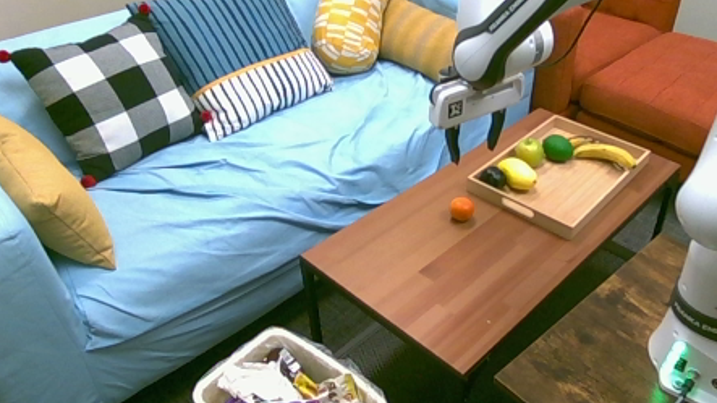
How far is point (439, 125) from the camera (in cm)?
116.0
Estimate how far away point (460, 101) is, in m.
1.16
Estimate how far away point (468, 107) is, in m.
1.18
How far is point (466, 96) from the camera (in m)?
1.16
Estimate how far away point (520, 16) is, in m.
0.91
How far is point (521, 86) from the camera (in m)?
1.22
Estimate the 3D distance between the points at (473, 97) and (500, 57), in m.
0.22
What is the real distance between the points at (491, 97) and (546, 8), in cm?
33.4
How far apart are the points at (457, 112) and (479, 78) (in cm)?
18.3
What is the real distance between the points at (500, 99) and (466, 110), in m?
0.08
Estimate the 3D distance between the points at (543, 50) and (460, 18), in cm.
15.4
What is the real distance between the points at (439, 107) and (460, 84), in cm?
5.9
